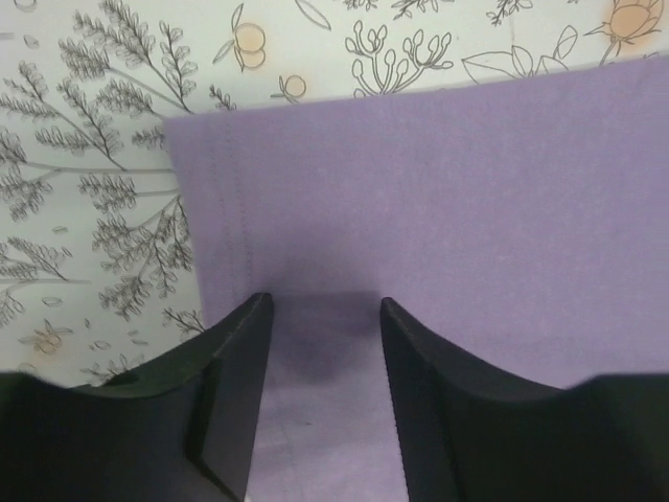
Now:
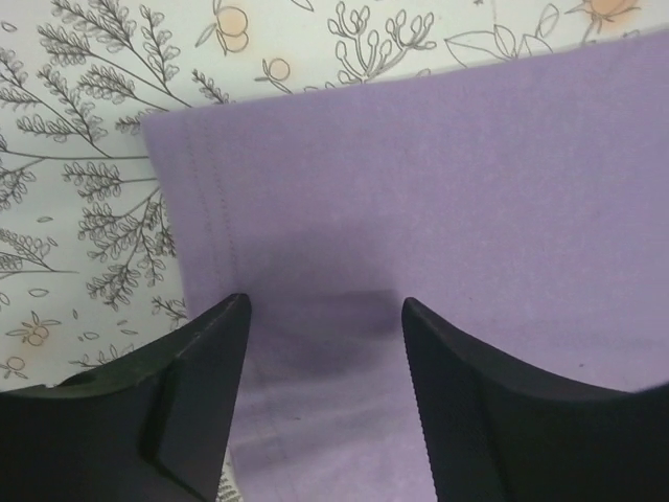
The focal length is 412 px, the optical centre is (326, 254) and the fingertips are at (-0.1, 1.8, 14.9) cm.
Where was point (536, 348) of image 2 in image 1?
[550, 365]
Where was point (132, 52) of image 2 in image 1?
[150, 67]
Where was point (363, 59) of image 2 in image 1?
[379, 77]
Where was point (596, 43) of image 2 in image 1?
[615, 64]
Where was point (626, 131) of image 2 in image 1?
[649, 150]
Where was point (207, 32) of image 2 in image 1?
[225, 49]
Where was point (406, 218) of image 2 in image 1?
[423, 229]
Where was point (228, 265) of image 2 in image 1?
[243, 270]
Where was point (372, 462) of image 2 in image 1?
[382, 472]
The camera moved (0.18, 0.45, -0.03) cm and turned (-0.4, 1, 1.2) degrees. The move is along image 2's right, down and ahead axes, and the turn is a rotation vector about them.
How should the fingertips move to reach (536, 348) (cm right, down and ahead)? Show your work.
Match in image 1: (550, 365)
Lens distortion: small
Corrected for the turn = (550, 365) rotated by (0.4, -1, -1.2) degrees = (543, 356)
Disparity in y = 356 - 348 = 8 px, too small to triangulate
Depth: about 16.8 cm
Right of the camera: about 8.7 cm
Down from the camera: about 3.9 cm
From the fingertips = (right, down, depth) - fingertips = (8.7, 3.9, 16.8) - (-0.1, 1.8, 14.9) = (8.8, 2.1, 1.9) cm
Between the fingers? no
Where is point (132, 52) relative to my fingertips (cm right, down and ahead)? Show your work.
Match in image 1: (150, 67)
Lens distortion: small
Corrected for the turn = (150, 67) rotated by (0.4, -1, -1.2) degrees = (137, 66)
Disparity in y = 66 - 52 = 14 px
Pixels from centre = 66 - 254 = -188 px
Depth = (focal length * move down - pixels from centre * move ahead) / disparity = (412 * 0.45 - (-188) * (-0.03)) / 14 = (185.4 - 5.64) / 14 = 179.76 / 14 = 12.8 cm
Right of the camera = (x - centre x) * depth / focal length = (132 - 326) * 12.8 / 412 = -6.0 cm
Down from the camera = (y - centre y) * depth / focal length = (52 - 254) * 12.8 / 412 = -6.3 cm
From the fingertips = (right, down, depth) - fingertips = (-6.0, -6.3, 12.8) - (-0.1, 1.8, 14.9) = (-5.9, -8.1, -2.1) cm
Between the fingers? no
